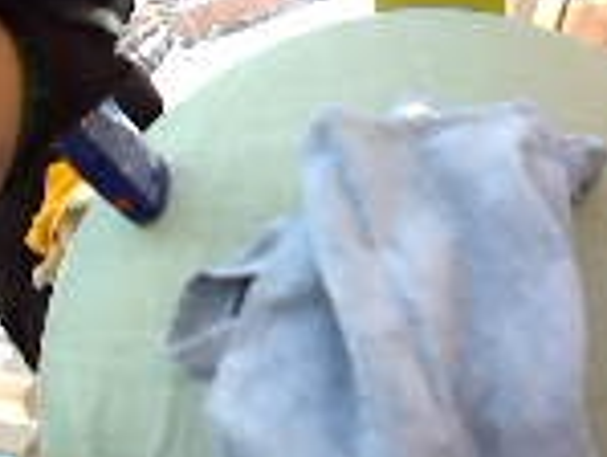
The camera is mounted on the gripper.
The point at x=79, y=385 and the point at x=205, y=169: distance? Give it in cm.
about 24.2 centimeters

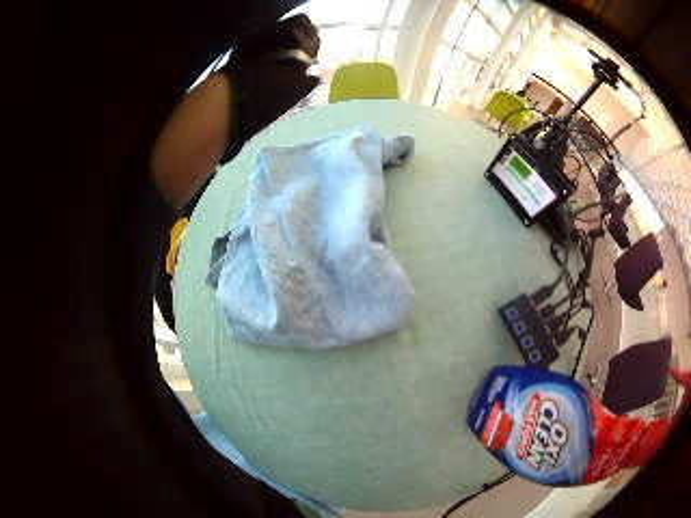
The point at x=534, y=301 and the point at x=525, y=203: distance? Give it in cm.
about 17.4 centimeters

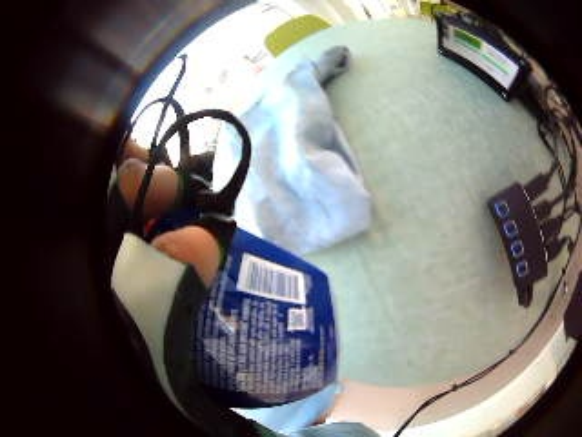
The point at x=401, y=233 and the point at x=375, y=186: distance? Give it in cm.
about 5.3 centimeters

